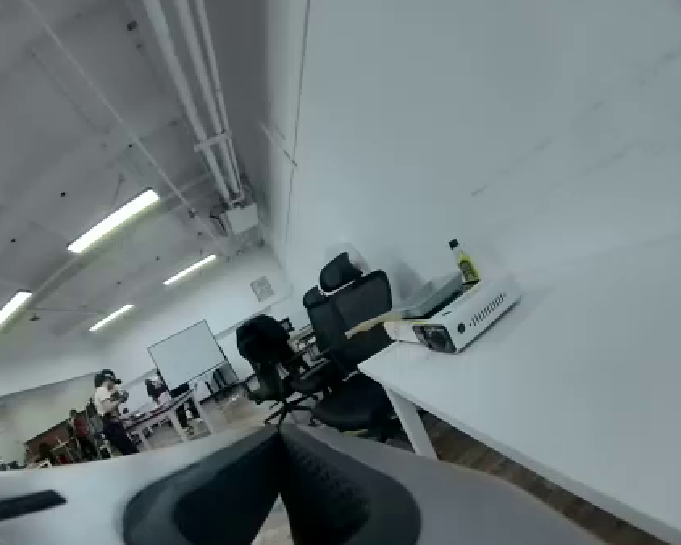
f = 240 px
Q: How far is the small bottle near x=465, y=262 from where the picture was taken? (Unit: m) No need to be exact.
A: 0.9 metres
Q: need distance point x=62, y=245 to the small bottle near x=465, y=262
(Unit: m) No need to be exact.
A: 4.7 metres
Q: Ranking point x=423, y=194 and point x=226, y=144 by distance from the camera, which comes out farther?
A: point x=226, y=144
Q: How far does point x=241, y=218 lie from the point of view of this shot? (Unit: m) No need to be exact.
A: 4.0 metres
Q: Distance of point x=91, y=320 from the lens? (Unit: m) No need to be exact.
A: 3.4 metres
